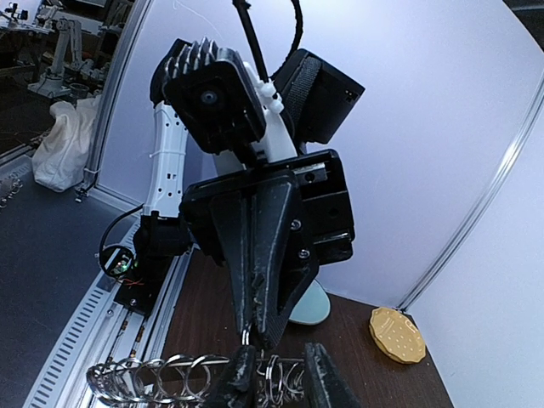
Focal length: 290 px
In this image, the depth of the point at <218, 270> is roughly 63cm.
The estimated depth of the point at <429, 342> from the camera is 70cm.
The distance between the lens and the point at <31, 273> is 36cm.
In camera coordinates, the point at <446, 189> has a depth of 70cm.
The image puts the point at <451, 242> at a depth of 77cm.
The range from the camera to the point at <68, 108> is 56cm.
